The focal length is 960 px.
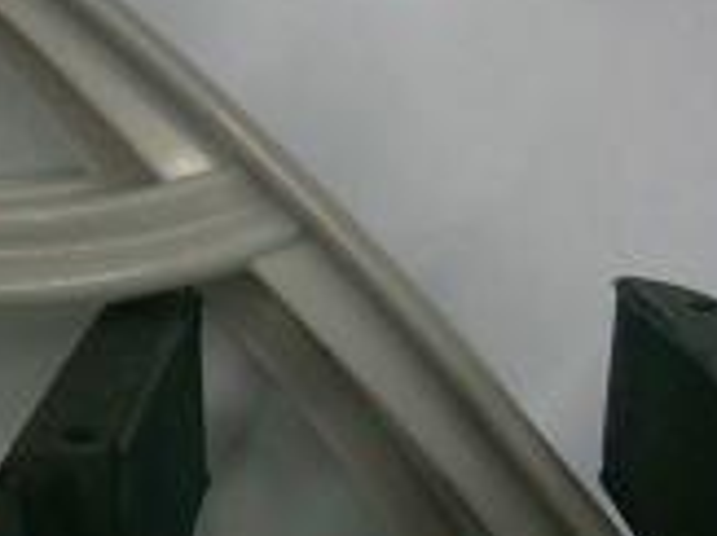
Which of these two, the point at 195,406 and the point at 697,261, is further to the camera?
the point at 697,261

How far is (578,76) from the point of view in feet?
0.478

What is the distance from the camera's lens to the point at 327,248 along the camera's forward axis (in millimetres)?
87

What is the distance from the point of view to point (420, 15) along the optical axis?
14.4cm

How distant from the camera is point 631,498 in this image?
94 millimetres

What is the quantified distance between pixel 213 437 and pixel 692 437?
0.059m

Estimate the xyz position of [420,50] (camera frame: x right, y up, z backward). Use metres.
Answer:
(0.009, 0.032, -0.143)

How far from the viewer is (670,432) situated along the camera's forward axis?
87 mm

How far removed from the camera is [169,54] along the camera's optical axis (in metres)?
0.088

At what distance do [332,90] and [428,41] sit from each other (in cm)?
1.7

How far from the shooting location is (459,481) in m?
0.087

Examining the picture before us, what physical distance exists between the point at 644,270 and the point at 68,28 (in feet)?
0.291

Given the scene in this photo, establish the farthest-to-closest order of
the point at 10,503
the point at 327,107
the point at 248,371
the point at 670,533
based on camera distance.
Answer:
the point at 327,107 → the point at 248,371 → the point at 670,533 → the point at 10,503

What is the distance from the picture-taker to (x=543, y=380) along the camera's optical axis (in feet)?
0.439

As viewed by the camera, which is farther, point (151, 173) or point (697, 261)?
point (697, 261)

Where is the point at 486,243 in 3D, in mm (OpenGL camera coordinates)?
(18, 3, -137)

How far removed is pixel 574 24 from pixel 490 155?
0.086 feet

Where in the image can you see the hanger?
(63, 221)
